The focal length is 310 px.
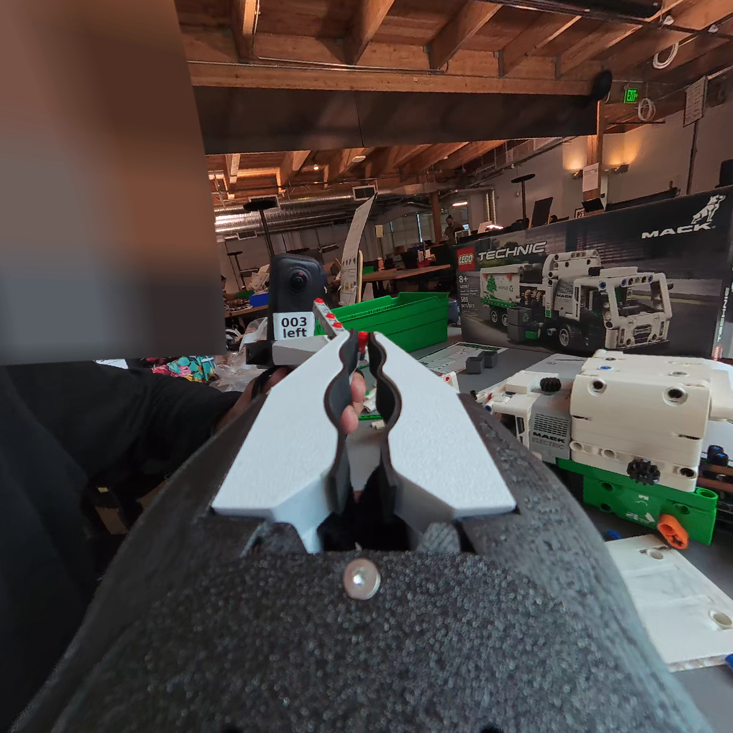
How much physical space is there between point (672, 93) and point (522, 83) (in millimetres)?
2492

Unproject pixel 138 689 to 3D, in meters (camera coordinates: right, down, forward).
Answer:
(-0.029, 0.041, 0.039)

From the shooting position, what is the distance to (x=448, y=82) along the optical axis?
13.601 ft

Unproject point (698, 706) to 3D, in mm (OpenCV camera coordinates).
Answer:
(130, 133, 120)

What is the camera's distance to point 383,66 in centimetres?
376.9

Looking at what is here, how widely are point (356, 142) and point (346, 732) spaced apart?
16.649 ft

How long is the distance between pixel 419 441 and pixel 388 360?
0.129 ft

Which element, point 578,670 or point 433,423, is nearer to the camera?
point 578,670

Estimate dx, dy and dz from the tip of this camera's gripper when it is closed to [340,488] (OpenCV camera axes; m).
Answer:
(-0.006, 0.046, -0.075)

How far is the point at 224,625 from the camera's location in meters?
0.04

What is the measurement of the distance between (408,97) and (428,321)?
4.91 meters

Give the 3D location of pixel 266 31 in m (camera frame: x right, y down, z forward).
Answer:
(-1.049, -3.507, 3.219)

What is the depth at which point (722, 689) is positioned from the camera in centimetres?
12.3

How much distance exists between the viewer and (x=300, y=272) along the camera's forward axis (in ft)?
0.91

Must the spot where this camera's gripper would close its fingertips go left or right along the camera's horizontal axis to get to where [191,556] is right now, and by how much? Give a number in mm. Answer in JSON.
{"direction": "left", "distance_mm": 31}

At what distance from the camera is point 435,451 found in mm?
76

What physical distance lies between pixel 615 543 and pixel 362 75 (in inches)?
196.69

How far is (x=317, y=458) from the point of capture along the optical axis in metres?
0.07

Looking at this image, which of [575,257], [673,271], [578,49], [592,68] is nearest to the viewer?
[673,271]

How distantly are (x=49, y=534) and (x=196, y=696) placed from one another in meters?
0.30

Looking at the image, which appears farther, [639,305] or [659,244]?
[639,305]

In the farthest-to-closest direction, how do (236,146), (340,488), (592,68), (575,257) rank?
(592,68)
(236,146)
(575,257)
(340,488)

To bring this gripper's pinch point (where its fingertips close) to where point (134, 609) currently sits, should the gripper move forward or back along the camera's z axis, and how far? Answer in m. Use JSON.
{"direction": "back", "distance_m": 0.103}

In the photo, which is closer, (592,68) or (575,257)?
(575,257)

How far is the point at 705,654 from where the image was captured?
129mm

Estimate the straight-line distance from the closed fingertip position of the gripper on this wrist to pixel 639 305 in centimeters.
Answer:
40.3

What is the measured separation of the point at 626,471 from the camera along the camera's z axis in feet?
0.58
